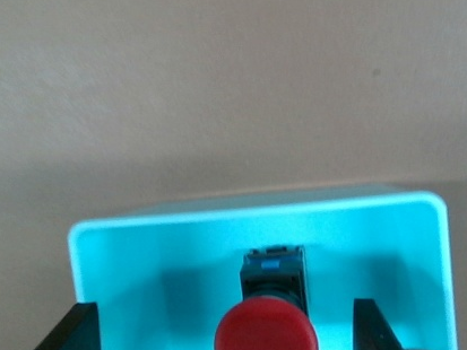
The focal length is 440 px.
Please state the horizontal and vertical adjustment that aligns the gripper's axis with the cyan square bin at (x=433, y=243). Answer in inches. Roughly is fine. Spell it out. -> three inches right; one inch up
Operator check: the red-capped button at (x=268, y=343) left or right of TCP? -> right
